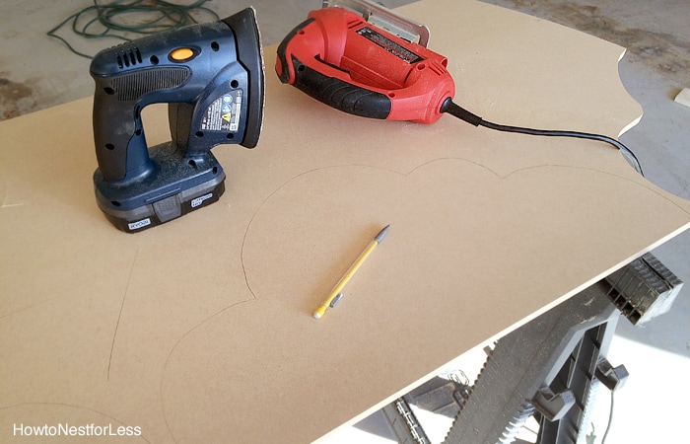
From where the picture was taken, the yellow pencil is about 80 cm away.
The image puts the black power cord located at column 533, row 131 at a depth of 97 cm.
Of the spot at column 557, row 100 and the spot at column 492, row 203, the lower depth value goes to the spot at column 492, row 203.
